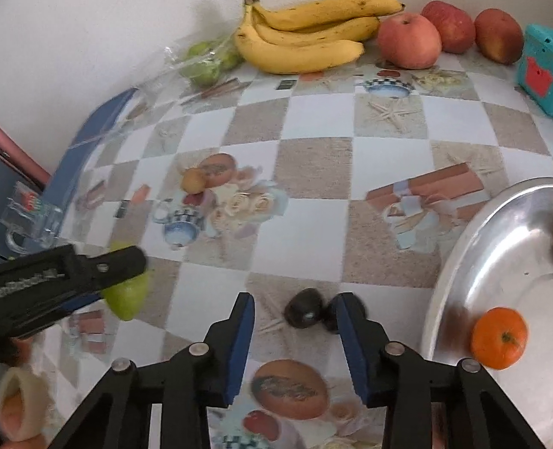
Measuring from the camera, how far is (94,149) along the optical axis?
41.7 cm

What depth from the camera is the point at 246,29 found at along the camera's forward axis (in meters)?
0.274

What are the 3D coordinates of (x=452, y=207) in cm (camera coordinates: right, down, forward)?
(12.3, -1.3, 15.5)

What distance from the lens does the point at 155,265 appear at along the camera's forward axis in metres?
0.224

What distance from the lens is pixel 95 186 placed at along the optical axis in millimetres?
335

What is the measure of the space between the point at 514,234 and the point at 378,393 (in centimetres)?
15.4

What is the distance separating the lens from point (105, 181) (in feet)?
1.071

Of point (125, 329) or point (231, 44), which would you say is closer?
point (125, 329)

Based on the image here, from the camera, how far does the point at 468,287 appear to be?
0.124 meters

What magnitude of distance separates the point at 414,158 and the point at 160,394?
0.213 m

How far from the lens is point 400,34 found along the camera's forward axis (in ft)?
0.634

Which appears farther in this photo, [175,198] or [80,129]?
[80,129]

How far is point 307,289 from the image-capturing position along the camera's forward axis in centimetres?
15.3

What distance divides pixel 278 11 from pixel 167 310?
0.366 m

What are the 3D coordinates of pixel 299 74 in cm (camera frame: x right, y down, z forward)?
(2.4, -17.9, 27.6)

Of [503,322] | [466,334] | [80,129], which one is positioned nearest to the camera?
[503,322]

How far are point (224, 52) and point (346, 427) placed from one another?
412 millimetres

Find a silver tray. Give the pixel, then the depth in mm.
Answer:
(457, 264), 113 mm
